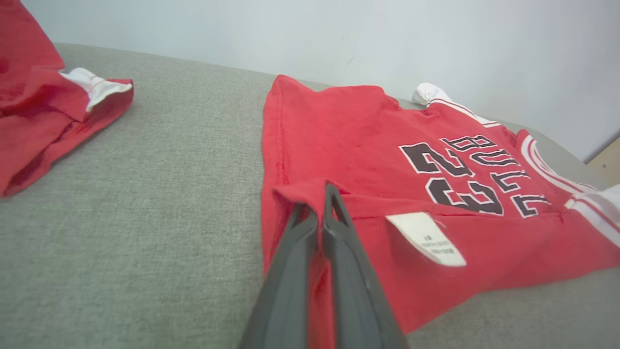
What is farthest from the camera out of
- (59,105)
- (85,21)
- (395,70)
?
(395,70)

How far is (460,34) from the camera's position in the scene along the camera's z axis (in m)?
0.534

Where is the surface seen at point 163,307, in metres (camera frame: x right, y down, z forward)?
(-0.068, 0.057, 0.105)

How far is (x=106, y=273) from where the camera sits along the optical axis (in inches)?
4.21

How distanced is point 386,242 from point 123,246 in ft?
0.471

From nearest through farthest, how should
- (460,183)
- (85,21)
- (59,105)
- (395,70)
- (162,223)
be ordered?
(162,223) → (59,105) → (460,183) → (85,21) → (395,70)

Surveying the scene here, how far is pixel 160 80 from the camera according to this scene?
23.8 cm

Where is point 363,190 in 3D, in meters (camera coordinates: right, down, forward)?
(0.041, 0.005, 0.190)

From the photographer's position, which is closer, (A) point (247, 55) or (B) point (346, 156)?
(B) point (346, 156)

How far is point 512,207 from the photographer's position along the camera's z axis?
227 millimetres

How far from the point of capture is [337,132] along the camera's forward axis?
9.31 inches

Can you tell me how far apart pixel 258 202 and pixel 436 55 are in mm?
618

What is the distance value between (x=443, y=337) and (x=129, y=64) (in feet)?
1.247

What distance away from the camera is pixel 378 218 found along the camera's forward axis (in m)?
0.142

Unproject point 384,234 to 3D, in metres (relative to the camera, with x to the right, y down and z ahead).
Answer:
(0.043, 0.030, 0.140)

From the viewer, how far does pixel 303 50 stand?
1.642ft

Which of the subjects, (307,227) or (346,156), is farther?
(346,156)

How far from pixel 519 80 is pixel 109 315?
0.947 meters

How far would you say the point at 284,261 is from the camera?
0.220 ft

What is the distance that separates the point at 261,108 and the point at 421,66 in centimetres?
50.7

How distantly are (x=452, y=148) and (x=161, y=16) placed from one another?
1.767ft

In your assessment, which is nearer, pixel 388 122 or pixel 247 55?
pixel 388 122

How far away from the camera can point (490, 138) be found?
0.328 metres
